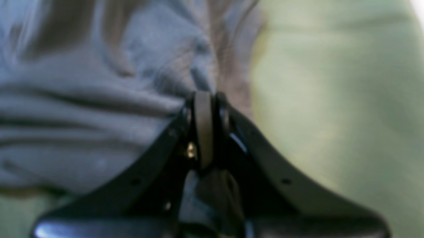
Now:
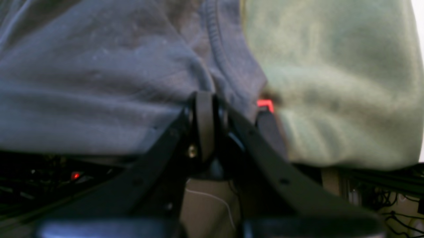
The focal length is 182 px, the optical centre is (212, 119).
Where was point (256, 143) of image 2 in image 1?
on the gripper
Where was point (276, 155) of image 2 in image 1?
on the gripper
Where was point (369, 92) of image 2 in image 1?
out of view
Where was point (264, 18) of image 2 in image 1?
hidden
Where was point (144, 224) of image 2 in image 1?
on the gripper
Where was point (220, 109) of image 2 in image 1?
on the gripper
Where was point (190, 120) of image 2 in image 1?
on the gripper
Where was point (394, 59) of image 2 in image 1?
out of view
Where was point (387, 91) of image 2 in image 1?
out of view
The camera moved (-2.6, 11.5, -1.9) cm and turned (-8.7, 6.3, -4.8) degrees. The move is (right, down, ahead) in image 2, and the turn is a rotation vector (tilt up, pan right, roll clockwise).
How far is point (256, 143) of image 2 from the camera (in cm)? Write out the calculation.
Match in image 1: it moves with the camera, so can't triangulate
Depth by eye: about 7.5 cm
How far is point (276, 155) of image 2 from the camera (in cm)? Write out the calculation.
Match in image 1: it moves with the camera, so can't triangulate
Depth by eye: about 7.0 cm
